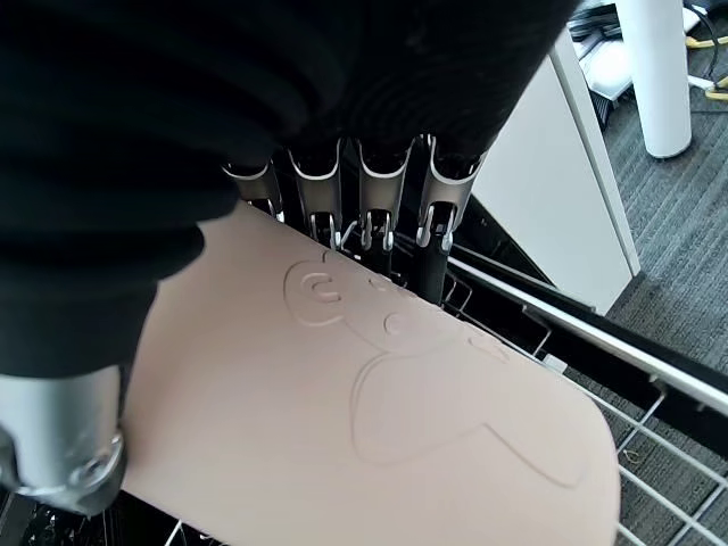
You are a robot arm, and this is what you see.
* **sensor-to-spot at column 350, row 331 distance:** 0.09 meters.
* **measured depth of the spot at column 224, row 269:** 0.09 meters.
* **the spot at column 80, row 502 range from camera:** 0.07 meters.
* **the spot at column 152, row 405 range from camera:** 0.08 meters.
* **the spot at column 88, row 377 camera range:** 0.06 meters.
